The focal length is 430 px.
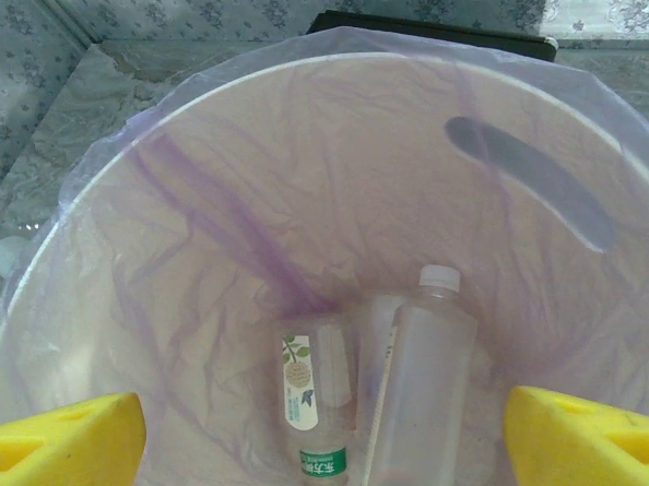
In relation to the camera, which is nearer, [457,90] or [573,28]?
[457,90]

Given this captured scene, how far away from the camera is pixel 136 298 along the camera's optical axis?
23.4 cm

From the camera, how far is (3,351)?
0.578 feet

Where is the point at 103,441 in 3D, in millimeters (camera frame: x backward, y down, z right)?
(-77, 37, -41)

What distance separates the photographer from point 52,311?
19.5 centimetres

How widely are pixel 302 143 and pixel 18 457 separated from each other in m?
0.194

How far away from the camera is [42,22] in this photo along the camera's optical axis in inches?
29.79

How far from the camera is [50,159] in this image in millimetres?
690

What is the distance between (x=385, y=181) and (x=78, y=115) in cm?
67.4

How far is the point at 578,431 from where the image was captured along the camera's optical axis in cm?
7.0

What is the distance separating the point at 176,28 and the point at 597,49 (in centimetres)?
63.8

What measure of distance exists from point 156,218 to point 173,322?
72 mm

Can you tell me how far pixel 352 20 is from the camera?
54.2cm

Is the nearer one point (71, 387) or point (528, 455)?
point (528, 455)

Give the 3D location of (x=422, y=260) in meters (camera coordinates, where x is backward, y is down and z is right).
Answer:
(-0.321, 0.013, 0.073)

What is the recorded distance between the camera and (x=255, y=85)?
20.3 cm

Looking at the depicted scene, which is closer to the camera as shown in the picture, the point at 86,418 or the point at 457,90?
the point at 86,418

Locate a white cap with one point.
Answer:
(440,277)
